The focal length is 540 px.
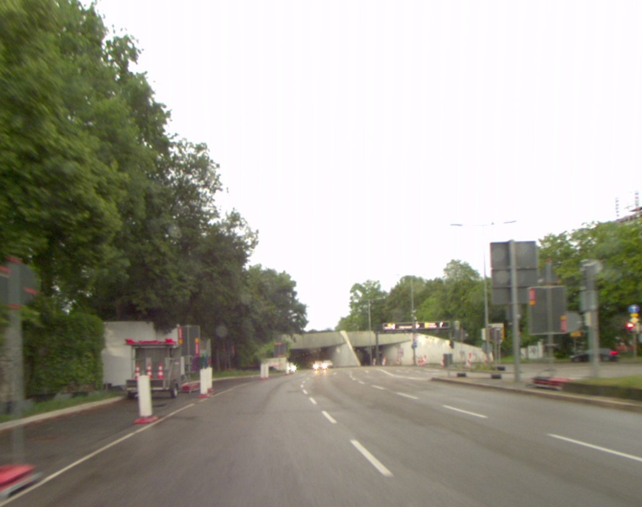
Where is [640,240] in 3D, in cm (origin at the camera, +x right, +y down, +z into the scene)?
(2952, -59, 5550)

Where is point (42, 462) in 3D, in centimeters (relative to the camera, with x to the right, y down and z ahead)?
(-495, 362, 864)

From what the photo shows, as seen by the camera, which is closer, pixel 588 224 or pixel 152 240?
pixel 152 240

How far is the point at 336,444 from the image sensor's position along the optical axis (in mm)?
10495

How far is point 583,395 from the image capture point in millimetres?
16424

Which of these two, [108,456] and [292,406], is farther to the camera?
[292,406]

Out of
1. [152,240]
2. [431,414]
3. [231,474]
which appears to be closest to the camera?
[231,474]

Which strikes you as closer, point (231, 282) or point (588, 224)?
point (231, 282)

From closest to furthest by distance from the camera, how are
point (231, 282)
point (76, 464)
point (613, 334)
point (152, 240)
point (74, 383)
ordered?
point (76, 464)
point (74, 383)
point (152, 240)
point (231, 282)
point (613, 334)

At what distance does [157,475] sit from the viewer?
746 cm

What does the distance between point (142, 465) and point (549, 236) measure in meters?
63.4

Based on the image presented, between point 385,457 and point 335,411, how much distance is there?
8195 millimetres

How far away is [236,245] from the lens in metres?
39.4

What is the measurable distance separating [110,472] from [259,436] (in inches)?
164

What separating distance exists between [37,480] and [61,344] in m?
18.2

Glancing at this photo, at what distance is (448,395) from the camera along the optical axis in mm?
21528

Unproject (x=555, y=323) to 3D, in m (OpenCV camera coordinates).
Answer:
(7.84, 2.48, 19.19)

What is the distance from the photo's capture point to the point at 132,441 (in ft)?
36.0

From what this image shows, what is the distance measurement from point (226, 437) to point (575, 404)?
407 inches

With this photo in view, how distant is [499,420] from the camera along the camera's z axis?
13.6m

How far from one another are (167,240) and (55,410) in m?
17.9

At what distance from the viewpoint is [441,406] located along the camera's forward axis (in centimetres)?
1759

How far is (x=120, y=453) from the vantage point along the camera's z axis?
936 cm
